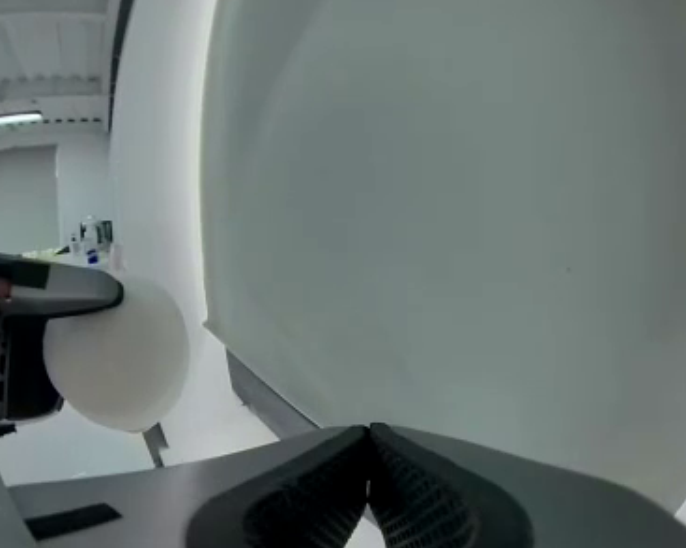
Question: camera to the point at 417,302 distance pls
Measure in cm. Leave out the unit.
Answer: 20.5

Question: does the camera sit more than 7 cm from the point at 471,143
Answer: Yep.

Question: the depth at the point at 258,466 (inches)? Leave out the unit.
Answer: 2.8

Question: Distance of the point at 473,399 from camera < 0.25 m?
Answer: Yep.

